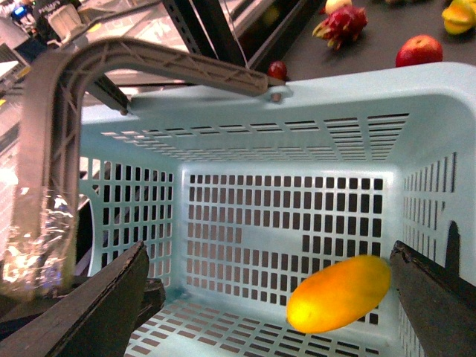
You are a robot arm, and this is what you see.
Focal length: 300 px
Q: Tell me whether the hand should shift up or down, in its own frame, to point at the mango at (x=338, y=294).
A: Shift down.
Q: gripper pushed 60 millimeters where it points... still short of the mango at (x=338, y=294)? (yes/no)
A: Yes
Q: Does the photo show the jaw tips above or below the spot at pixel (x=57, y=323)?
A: In the photo, the jaw tips are above the spot at pixel (x=57, y=323).
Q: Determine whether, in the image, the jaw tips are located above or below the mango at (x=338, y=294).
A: The jaw tips appear above the mango at (x=338, y=294) in the image.
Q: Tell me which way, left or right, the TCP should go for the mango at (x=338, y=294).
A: Looks like right.
